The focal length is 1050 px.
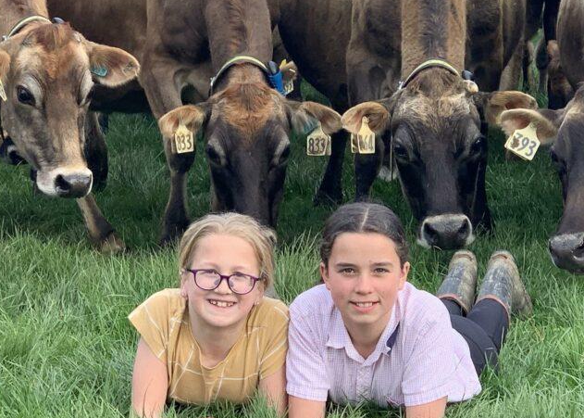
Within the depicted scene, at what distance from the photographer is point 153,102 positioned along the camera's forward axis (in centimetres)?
796

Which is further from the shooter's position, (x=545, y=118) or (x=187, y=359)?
(x=545, y=118)

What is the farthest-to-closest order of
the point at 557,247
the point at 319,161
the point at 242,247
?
the point at 319,161
the point at 557,247
the point at 242,247

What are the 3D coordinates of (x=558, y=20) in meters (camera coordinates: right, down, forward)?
(2.02, -1.42, 7.95)

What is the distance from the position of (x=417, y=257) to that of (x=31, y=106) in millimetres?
2660

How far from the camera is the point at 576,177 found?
567cm

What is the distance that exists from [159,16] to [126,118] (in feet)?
11.2

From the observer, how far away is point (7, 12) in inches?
284

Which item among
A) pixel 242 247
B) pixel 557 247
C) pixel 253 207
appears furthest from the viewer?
pixel 253 207

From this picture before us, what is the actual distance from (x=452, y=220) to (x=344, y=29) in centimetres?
264

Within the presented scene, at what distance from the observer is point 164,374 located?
4.01 m

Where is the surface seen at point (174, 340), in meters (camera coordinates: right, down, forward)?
(-0.46, 0.51, 4.07)

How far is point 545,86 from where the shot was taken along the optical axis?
12.1 meters

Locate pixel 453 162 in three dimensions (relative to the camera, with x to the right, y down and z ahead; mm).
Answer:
(985, -283, 6401)

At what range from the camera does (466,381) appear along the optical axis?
4039 millimetres

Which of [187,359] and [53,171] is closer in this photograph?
[187,359]

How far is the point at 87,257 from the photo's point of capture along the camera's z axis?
20.2 ft

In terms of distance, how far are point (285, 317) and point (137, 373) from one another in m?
0.62

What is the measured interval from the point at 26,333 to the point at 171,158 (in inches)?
110

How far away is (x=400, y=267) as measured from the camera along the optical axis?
389 centimetres

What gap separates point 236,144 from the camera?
256 inches

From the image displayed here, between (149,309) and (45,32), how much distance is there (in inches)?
129

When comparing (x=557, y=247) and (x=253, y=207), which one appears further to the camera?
(x=253, y=207)
